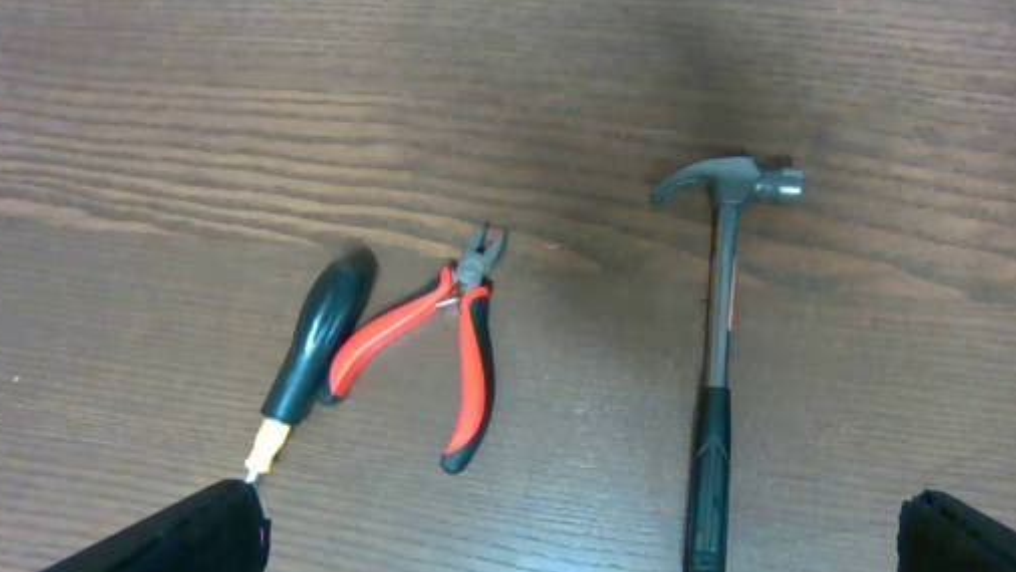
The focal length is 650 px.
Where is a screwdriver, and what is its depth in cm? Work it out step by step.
Location: (332, 310)
Edge pixels: (284, 442), (361, 248)
Apparent size = √((361 − 284)² + (442 − 248)²) = 209 px
Physical size ≈ 9.5 cm
Distance = focal length × physical size ÷ apparent size = 650 × 9.5 ÷ 209 = 29.5 cm
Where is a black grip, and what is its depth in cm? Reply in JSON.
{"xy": [711, 442], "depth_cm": 27.1}
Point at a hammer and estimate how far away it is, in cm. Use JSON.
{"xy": [737, 183], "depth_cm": 29.0}
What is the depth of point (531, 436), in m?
0.287
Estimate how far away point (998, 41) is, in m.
0.304
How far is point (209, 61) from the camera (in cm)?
33.9
